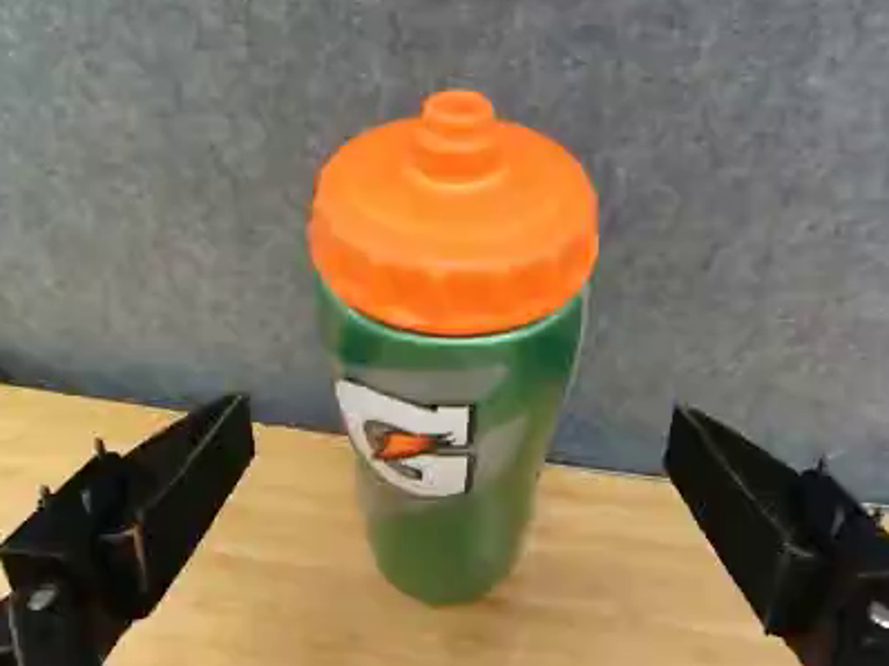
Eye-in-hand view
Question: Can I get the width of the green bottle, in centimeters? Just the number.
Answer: 6.2

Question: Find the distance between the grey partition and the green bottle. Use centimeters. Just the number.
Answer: 17.0

